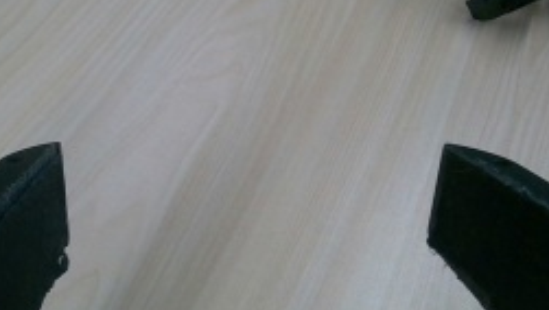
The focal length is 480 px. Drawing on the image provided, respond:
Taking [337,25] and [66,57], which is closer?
[66,57]

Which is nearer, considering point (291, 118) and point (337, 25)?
point (291, 118)

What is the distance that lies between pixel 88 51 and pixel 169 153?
0.276 ft

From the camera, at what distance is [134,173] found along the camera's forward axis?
24.7 centimetres

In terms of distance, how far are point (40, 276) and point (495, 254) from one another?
0.077m

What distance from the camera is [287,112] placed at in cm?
28.2

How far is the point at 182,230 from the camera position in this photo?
241 mm

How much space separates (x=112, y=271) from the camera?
0.225m

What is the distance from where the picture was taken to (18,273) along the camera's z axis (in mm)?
70

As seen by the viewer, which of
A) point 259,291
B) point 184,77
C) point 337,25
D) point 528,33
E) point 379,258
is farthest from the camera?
point 528,33

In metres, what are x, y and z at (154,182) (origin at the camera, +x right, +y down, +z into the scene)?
(-0.064, 0.015, 0.248)

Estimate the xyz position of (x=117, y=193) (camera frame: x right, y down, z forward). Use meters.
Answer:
(-0.083, 0.020, 0.241)

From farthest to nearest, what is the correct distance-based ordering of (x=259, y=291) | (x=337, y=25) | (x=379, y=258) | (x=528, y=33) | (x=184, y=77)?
(x=528, y=33)
(x=337, y=25)
(x=184, y=77)
(x=379, y=258)
(x=259, y=291)

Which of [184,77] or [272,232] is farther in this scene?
[184,77]

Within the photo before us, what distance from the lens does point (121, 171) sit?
24.6 centimetres

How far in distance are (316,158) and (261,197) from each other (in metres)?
0.040

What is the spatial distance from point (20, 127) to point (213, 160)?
10.8 centimetres

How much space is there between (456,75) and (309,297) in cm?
17.4

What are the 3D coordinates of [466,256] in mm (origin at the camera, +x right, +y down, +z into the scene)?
(34, 18, 92)

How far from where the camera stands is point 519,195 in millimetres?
81

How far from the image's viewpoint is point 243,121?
0.274 metres

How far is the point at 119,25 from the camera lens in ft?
0.934

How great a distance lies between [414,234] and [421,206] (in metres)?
0.018
